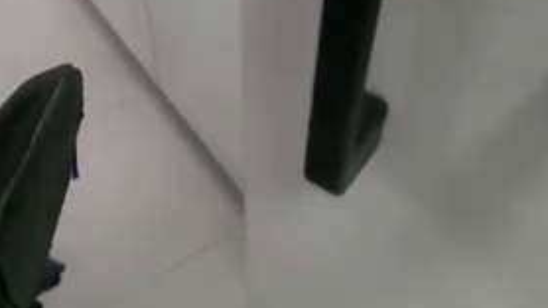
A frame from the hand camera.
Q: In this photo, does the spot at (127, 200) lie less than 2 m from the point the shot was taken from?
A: Yes.
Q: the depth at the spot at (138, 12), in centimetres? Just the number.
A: 74.8
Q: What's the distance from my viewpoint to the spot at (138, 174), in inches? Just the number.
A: 34.2
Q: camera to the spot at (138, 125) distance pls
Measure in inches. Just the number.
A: 36.0
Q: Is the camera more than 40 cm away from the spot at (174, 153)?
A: Yes.
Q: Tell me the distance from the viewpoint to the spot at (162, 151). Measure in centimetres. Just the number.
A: 88.9
